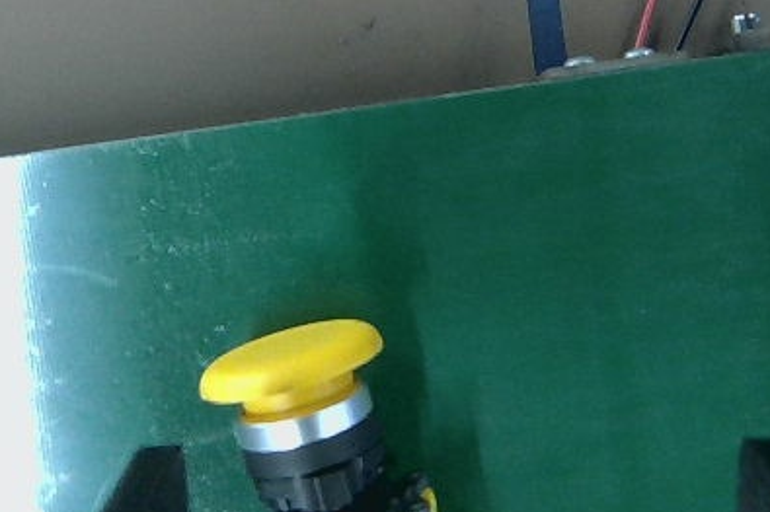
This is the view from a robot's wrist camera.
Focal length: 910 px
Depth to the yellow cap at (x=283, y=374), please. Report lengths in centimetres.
19
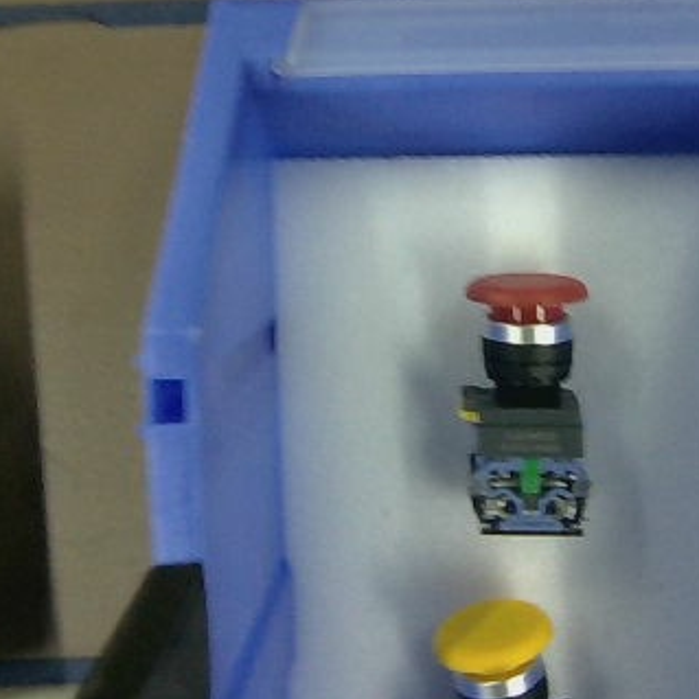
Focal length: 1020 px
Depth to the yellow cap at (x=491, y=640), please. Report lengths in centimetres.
32
